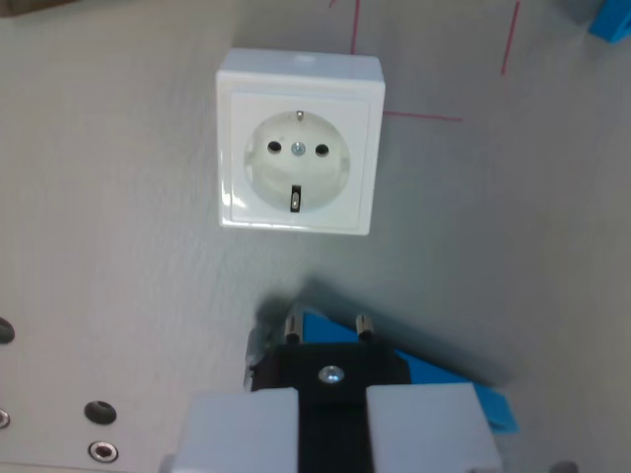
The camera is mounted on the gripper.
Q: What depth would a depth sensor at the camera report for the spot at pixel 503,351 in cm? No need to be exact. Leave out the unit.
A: 32
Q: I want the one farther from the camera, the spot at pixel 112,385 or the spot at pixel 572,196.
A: spot at pixel 112,385
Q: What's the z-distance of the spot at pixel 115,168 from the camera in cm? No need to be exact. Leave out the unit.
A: 28
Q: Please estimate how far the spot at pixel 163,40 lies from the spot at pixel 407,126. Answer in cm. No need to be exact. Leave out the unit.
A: 11
